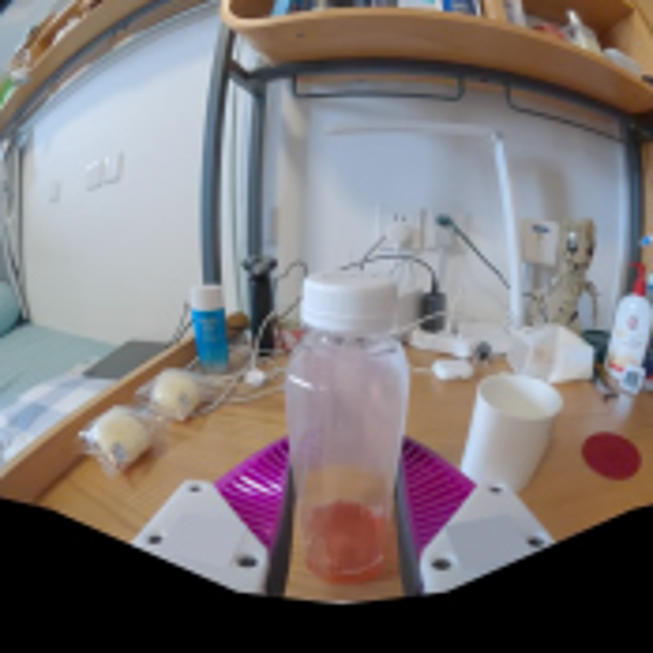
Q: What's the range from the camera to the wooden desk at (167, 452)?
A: That's 28.2cm.
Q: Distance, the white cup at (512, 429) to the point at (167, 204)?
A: That's roughly 80.6cm.
